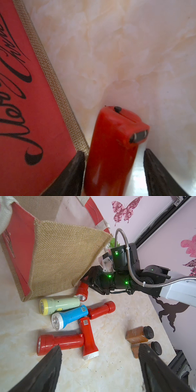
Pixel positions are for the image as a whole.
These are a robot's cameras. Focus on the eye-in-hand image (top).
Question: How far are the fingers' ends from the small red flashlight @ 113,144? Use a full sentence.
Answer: Measured at the fingertips, my distance to the small red flashlight @ 113,144 is 0.030 meters.

